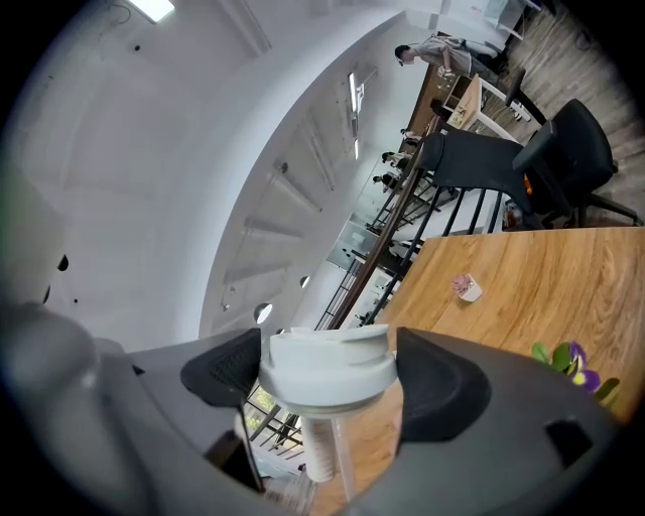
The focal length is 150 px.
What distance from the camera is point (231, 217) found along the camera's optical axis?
113.9 cm

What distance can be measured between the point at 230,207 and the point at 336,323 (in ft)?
4.05

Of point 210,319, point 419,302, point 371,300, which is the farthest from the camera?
point 371,300

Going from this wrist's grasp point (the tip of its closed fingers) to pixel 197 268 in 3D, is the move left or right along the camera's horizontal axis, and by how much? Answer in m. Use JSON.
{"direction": "left", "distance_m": 1.239}

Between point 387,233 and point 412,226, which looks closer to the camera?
point 387,233

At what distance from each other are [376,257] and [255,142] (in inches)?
53.90

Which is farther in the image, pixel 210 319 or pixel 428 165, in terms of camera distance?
pixel 210 319

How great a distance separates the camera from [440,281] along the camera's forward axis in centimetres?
48.4

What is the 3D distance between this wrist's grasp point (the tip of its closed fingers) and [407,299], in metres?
0.69

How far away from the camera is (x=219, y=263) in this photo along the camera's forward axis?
1243 millimetres

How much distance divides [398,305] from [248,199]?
4.580 feet

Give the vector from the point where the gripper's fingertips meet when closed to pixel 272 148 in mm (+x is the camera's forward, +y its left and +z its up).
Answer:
(1025, 468, 1005)

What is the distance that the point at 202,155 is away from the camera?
1.14 metres

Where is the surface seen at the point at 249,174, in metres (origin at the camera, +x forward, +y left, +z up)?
(1.082, 0.632, 0.673)

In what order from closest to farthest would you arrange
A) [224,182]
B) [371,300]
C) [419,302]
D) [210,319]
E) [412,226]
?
1. [419,302]
2. [224,182]
3. [210,319]
4. [412,226]
5. [371,300]

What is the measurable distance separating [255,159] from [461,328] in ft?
5.12

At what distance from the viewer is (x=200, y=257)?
1.19 meters

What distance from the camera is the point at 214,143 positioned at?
111.9 cm

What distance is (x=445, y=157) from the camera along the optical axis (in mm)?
676

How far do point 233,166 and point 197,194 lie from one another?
1.594 ft

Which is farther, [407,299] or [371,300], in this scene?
[371,300]

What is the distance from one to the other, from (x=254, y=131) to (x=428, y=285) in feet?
5.64

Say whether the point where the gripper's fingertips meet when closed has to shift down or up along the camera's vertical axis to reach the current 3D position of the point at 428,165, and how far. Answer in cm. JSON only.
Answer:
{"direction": "up", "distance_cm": 60.3}

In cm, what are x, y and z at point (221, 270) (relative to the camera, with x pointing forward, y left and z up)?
(130.2, 102.1, -13.1)

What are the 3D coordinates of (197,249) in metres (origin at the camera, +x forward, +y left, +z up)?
(1.189, 1.228, 0.072)

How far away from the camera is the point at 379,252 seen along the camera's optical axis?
95.5 centimetres

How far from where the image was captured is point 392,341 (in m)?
0.57
